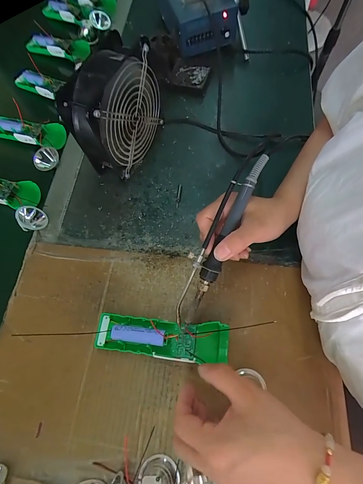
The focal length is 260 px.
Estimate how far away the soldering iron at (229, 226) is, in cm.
27.7
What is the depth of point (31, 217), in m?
0.374
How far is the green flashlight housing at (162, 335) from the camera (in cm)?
30.7
